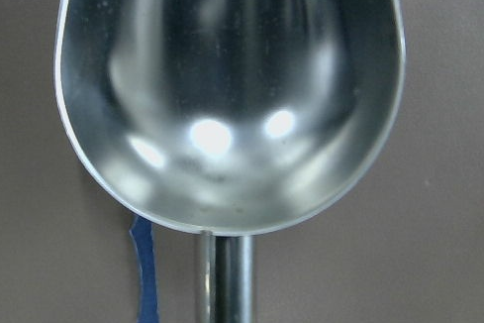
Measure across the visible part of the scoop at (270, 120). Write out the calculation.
True size ≈ 10.4 cm
Opposite edges: (62, 120), (392, 120)
Size in pixels = 392 - 62 = 330 px
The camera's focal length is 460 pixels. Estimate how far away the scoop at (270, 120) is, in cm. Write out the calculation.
Depth = focal length · true size / size in pixels = 460 · 10.4 / 330 = 14.5 cm
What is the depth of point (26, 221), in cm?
19.5
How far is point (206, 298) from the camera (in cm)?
11.8
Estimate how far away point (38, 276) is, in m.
0.199
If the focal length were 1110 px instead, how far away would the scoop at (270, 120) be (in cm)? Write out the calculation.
Depth = focal length · true size / size in pixels = 1110 · 10.4 / 330 = 35.0 cm
